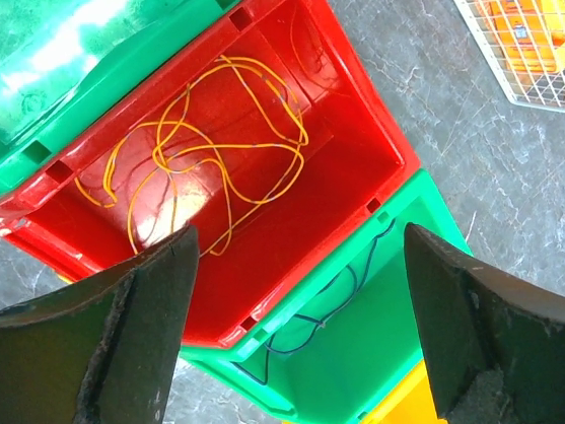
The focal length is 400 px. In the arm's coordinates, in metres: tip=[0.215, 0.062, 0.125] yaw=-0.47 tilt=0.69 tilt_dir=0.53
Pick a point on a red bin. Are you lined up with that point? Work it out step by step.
Red bin: at (358, 154)
Spot straight below the gripper: (226, 167)
Offset right in the picture ≈ 0.071 m
Offset up in the picture ≈ 0.009 m
Picture right, in the arm's axes = (cos(yaw), sin(yaw)) = (cos(-0.47), sin(-0.47)) = (0.892, -0.453)
Picture up, in the arm's axes = (-sin(yaw), cos(yaw)) = (0.453, 0.892)
Move = offset right * picture right + offset up * picture up = 0.071 * (0.892, -0.453) + 0.009 * (0.453, 0.892) = (0.067, -0.024) m
Target = tip + move = (0.215, 0.062) + (0.067, -0.024) = (0.282, 0.038) m
Length of the move = sqrt(0.067^2 + (-0.024)^2) = 0.071 m
Lined up (within 0.02 m)? 0.071 >= 0.02, so no
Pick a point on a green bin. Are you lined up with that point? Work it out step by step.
Green bin: at (79, 19)
Spot straight below the gripper: (226, 167)
Offset right in the picture ≈ -0.069 m
Offset up in the picture ≈ 0.083 m
Picture right, in the arm's axes = (cos(yaw), sin(yaw)) = (cos(-0.47), sin(-0.47)) = (0.892, -0.453)
Picture up, in the arm's axes = (-sin(yaw), cos(yaw)) = (0.453, 0.892)
Move = offset right * picture right + offset up * picture up = -0.069 * (0.892, -0.453) + 0.083 * (0.453, 0.892) = (-0.024, 0.105) m
Target = tip + move = (0.215, 0.062) + (-0.024, 0.105) = (0.191, 0.167) m
Length of the move = sqrt((-0.024)^2 + 0.105^2) = 0.108 m
Lined up (within 0.02 m)? 0.108 >= 0.02, so no
